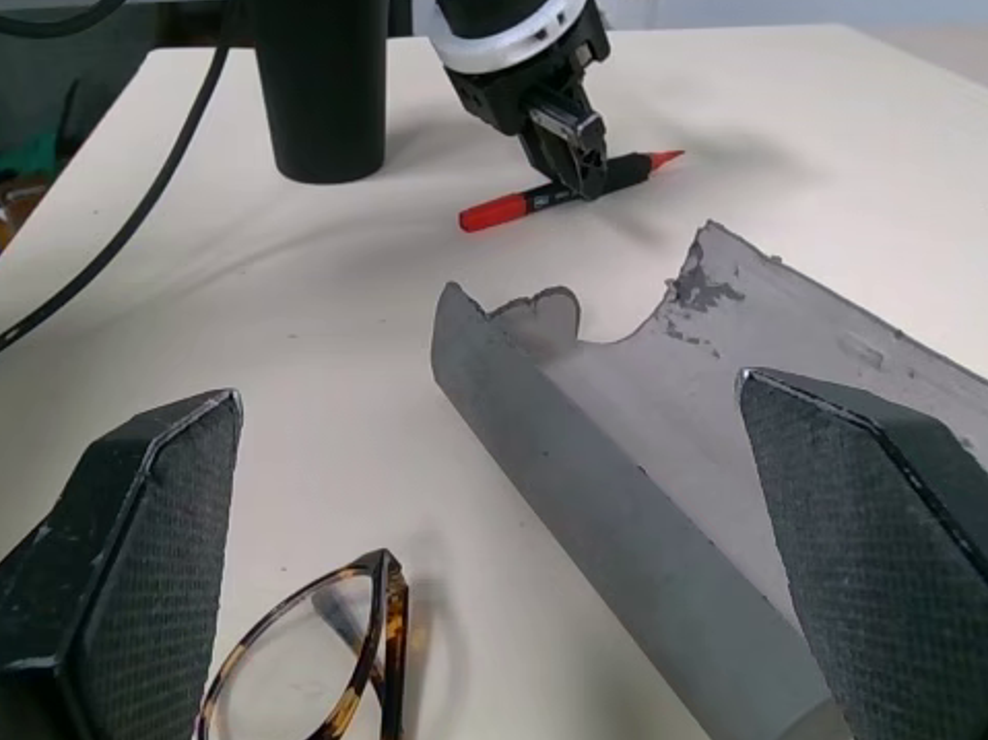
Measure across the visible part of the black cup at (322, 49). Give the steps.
Actual size: about 6.3 cm
Opposite edges: (254, 49), (384, 49)
Size in pixels = 384 - 254 = 130 px
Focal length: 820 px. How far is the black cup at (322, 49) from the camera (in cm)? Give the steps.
Distance = focal length * actual size / size in pixels = 820 * 6.3 / 130 = 39.7 cm
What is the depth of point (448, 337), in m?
0.25
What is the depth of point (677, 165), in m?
0.42
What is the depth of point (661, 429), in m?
0.25
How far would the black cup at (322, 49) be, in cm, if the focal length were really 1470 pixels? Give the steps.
Distance = focal length * actual size / size in pixels = 1470 * 6.3 / 130 = 71.2 cm
